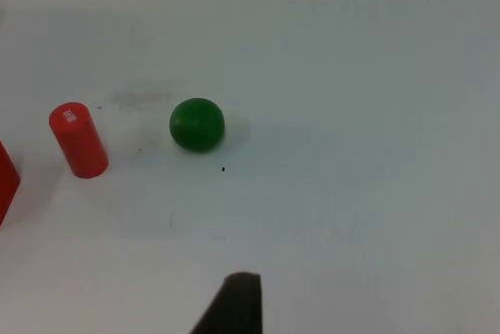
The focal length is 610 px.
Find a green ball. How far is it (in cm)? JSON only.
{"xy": [196, 123], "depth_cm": 47.5}
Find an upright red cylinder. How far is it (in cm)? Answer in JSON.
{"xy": [78, 140], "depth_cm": 44.6}
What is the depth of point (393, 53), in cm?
58.0
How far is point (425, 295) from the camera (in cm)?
41.7
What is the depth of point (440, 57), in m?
0.577
